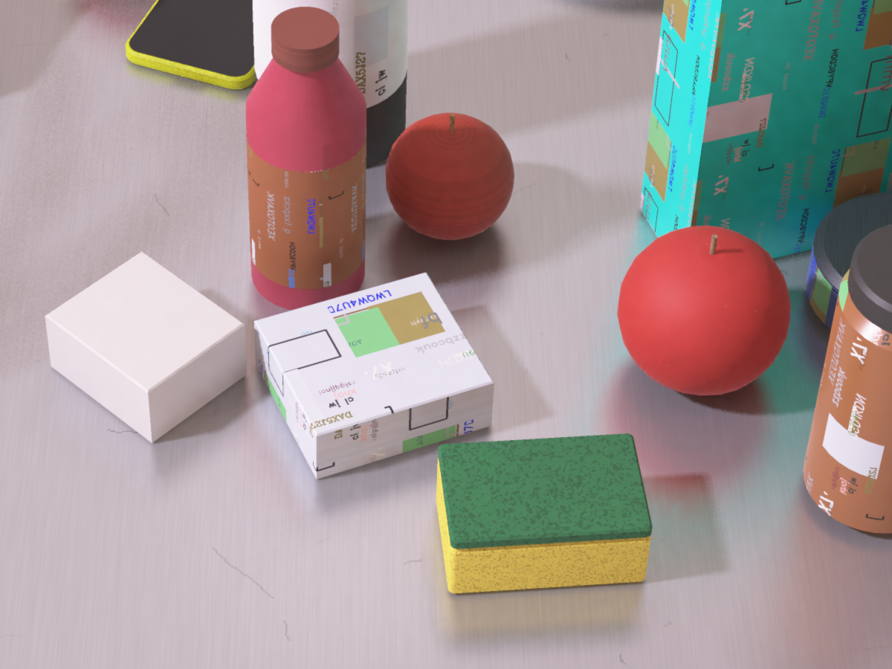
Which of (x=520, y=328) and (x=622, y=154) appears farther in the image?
(x=622, y=154)

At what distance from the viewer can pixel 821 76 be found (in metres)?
1.126

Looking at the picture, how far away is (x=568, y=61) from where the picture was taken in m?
1.305

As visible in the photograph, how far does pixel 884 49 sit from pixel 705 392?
177mm

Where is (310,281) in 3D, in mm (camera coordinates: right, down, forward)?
(-63, -25, 1154)

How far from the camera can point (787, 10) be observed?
1.088 meters

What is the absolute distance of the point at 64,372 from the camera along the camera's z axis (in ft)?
3.711

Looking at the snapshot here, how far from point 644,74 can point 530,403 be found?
0.807 feet

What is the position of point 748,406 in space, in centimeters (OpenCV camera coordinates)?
(13.9, 3.3, 113.5)

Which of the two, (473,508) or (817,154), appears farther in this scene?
(817,154)

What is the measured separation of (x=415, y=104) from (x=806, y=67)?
0.239m

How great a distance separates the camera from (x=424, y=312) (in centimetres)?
112.9

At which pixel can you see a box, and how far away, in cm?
[146, 346], 110.2 cm

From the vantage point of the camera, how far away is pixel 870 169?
46.55 inches

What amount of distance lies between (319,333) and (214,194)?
13.9 centimetres

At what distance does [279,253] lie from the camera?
1.146 meters

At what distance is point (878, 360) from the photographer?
1.007m

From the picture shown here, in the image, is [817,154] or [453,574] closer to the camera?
[453,574]
